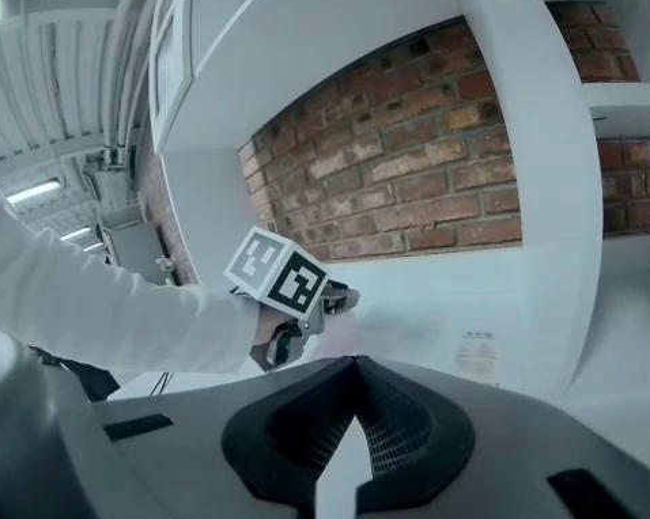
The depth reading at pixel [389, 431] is 7.2 centimetres.
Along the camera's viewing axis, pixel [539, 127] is 10.2 centimetres out.
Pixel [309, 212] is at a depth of 61.6 centimetres.
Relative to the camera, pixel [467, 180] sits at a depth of 32.8 centimetres.
